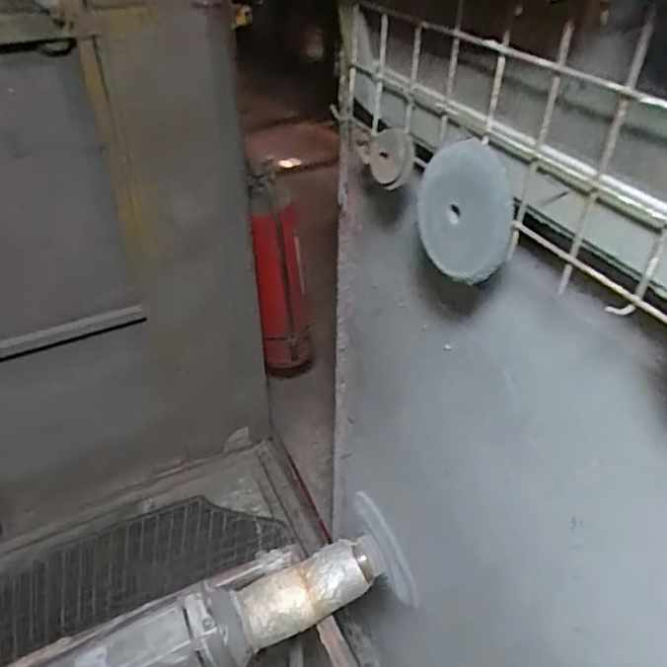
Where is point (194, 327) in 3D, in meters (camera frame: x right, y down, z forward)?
(-0.374, -0.017, 1.547)

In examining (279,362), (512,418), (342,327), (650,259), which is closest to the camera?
(650,259)

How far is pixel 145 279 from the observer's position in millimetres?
1491

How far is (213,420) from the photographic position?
63.89 inches

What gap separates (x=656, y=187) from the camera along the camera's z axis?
0.341m

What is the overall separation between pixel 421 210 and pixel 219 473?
125.0cm

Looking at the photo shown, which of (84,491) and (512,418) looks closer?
(512,418)

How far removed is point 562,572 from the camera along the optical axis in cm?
57.9

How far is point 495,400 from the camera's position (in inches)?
23.67

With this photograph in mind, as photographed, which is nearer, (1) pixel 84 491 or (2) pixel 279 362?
(1) pixel 84 491

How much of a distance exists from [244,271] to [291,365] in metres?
0.349

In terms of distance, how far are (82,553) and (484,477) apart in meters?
1.181

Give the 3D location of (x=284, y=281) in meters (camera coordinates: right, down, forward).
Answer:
(-0.144, -0.153, 1.694)

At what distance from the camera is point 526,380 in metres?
0.553

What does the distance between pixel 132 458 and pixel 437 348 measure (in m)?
1.114

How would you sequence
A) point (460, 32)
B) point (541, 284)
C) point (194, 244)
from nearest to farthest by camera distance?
point (460, 32) → point (541, 284) → point (194, 244)

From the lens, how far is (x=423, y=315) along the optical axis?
0.682 m

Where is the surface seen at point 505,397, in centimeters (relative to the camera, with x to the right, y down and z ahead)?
(17.5, 6.5, 58.3)

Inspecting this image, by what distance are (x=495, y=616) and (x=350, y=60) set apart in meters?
0.662

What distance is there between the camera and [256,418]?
1660 millimetres

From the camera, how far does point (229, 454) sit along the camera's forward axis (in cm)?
163.1

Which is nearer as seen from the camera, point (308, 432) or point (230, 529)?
point (230, 529)

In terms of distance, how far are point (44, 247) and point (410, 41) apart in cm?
115.9
